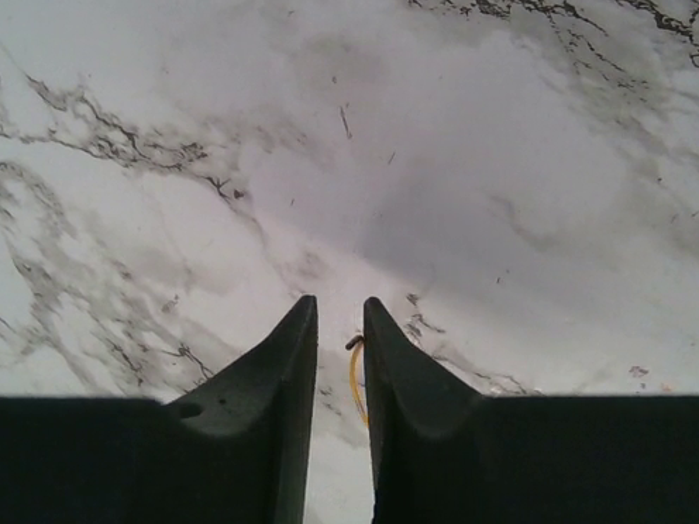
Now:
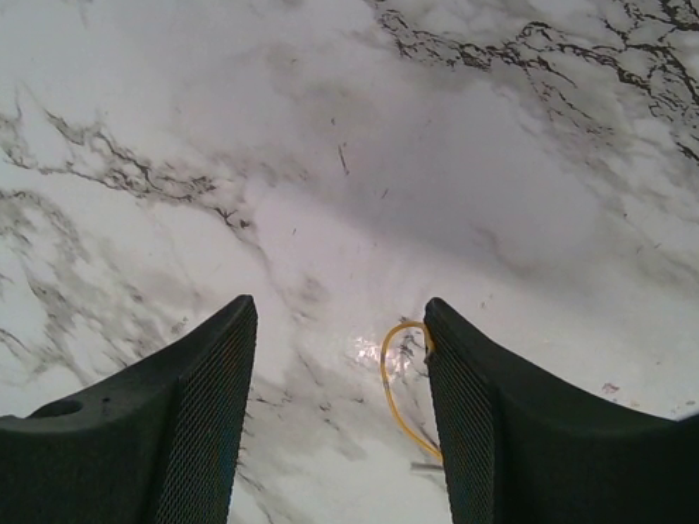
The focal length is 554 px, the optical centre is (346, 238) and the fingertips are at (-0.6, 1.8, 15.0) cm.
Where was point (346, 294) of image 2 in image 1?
[348, 269]
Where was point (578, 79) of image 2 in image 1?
[609, 26]
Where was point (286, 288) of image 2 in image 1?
[284, 263]
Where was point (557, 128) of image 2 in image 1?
[584, 83]
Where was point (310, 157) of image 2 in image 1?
[309, 119]
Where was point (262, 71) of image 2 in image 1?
[257, 25]
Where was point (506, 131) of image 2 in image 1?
[526, 87]
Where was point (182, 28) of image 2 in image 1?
out of view
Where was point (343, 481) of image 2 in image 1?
[346, 469]
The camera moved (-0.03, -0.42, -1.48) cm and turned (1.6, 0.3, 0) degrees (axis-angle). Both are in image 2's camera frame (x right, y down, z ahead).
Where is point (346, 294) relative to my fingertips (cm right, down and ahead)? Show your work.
In image 1: (348, 269)
Lens distortion: small
Without the rotation = (348, 269) rotated by (-1.6, -0.3, 0) degrees = (345, 285)
Shift in y = 285 − 294 = -9 px, too small to triangulate
Depth by eye ≈ 18.4 cm
Right of the camera = (x − centre x) × depth ÷ focal length = (346 − 346) × 18.4 ÷ 554 = 0.0 cm
Down from the camera = (y − centre y) × depth ÷ focal length = (294 − 238) × 18.4 ÷ 554 = 1.9 cm
Offset = (right, down, depth) − fingertips = (0.0, 1.9, 18.4) − (-0.6, 1.8, 15.0) = (0.6, 0.1, 3.4) cm
Between the fingers? no
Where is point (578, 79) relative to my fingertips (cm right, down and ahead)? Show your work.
In image 1: (609, 26)
Lens distortion: small
Without the rotation = (609, 26) rotated by (-1.6, -0.3, 0) degrees = (603, 44)
Shift in y = 44 − 79 = -35 px
Pixels from centre = 44 − 238 = -194 px
Depth = (focal length × move down − pixels from centre × move ahead) ÷ shift = (554 × (-0.42) − (-194) × (-1.48)) ÷ (-35) = (-232.68 − 287.12) ÷ (-35) = -519.8 ÷ (-35) = 14.9 cm
Right of the camera = (x − centre x) × depth ÷ focal length = (578 − 346) × 14.9 ÷ 554 = 6.2 cm
Down from the camera = (y − centre y) × depth ÷ focal length = (79 − 238) × 14.9 ÷ 554 = -4.3 cm
Offset = (right, down, depth) − fingertips = (6.2, -4.3, 14.9) − (-0.6, 1.8, 15.0) = (6.8, -6.1, -0.1) cm
Between the fingers? no
